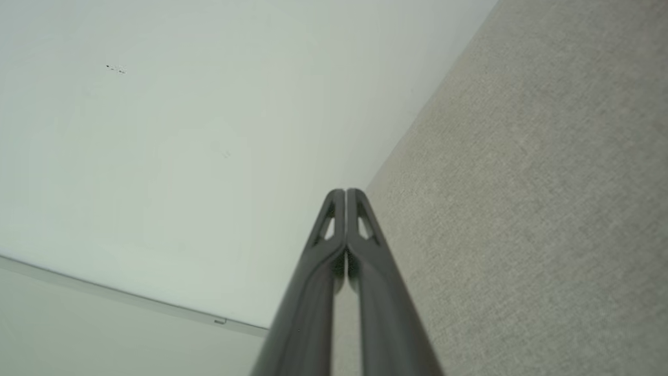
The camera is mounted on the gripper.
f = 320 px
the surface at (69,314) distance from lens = 94.2 cm
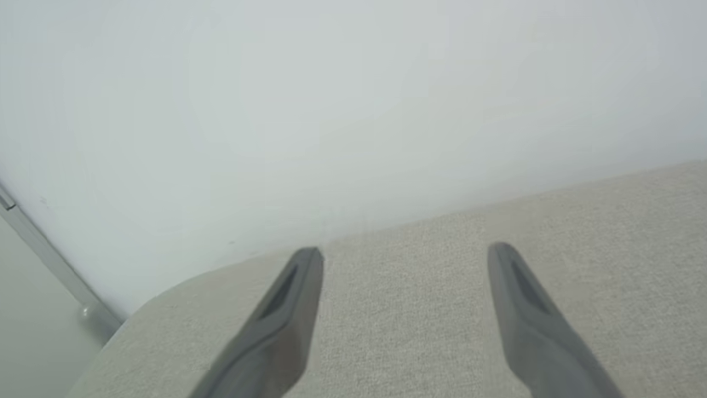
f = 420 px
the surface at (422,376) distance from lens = 26.1 cm
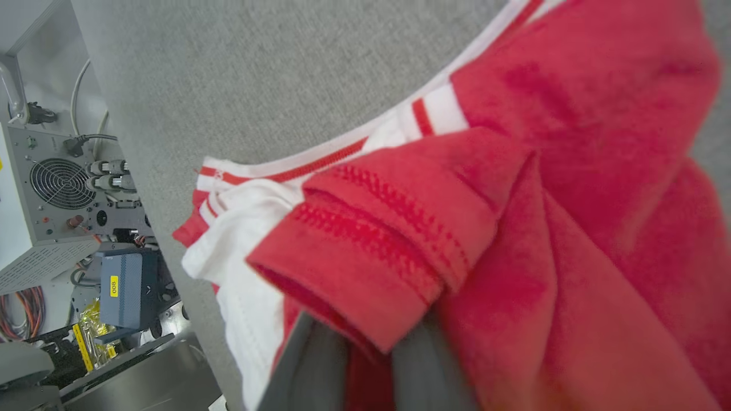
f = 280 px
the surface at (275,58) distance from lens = 12.6 cm
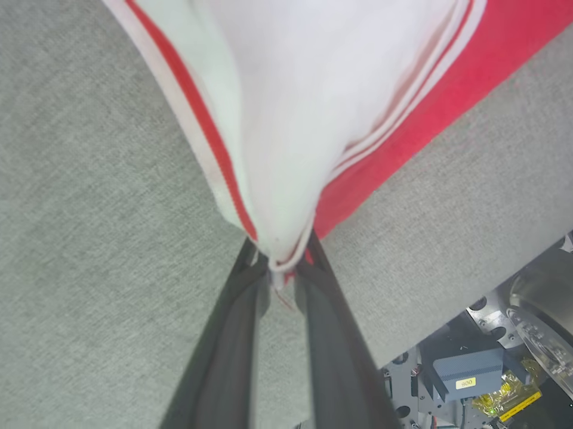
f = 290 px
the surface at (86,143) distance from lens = 11.2 cm
